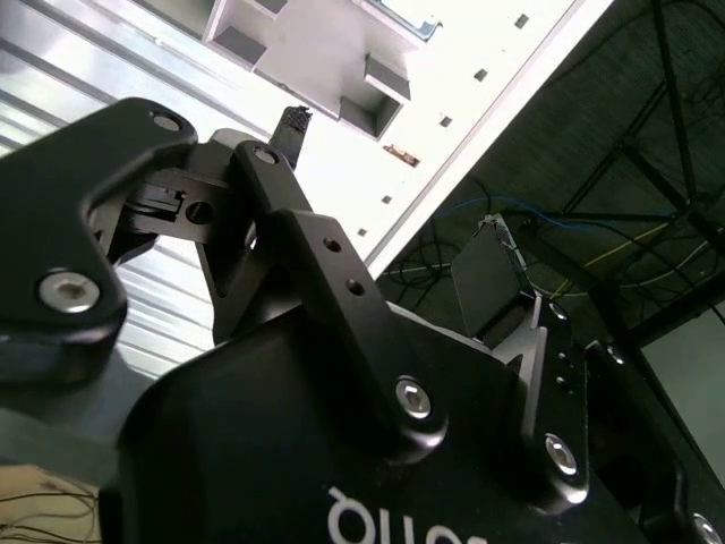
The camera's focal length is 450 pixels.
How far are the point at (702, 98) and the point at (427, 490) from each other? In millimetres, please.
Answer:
1381 mm.
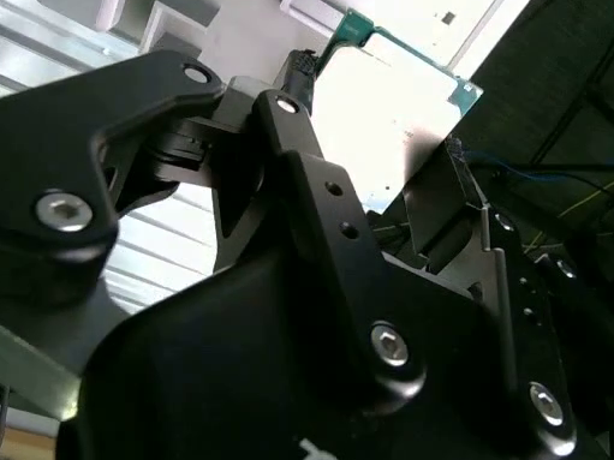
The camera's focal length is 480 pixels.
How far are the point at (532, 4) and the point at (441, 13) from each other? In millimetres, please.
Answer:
906 mm.
